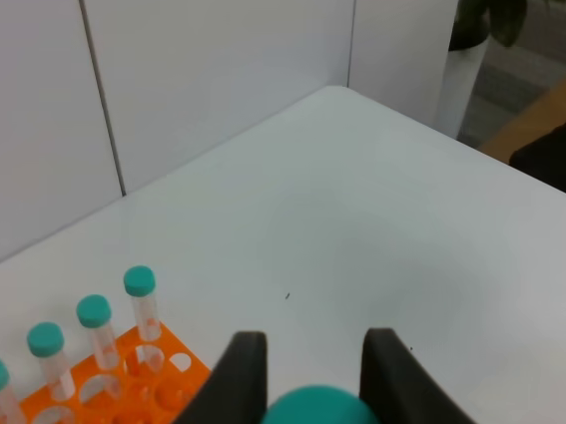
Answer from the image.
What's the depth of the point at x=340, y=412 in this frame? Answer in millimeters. 103mm
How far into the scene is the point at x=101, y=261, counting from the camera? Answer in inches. 23.4in
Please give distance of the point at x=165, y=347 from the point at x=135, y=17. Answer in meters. 0.298m
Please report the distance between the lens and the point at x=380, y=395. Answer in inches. 4.1in
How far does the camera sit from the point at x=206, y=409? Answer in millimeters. 90mm
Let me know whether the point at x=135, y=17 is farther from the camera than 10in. Yes
